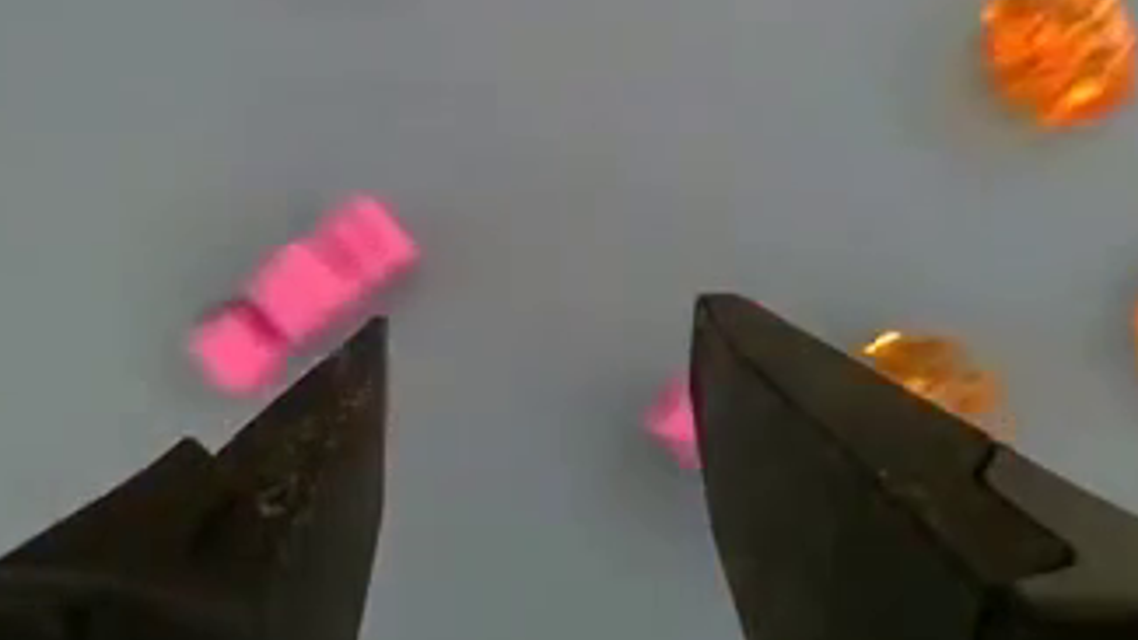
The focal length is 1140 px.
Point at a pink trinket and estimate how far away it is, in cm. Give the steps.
Location: (299, 288)
Opposite edges: (203, 374), (399, 221)
Span in the image = sqrt((399 - 203)^2 + (374 - 221)^2) = 249 px
Physical span ≈ 3.5 cm
Depth = focal length * physical span / span in the image = 1140 * 3.5 / 249 = 16.0 cm
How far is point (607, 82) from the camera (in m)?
0.176
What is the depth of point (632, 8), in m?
0.178
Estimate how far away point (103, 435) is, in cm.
16.5
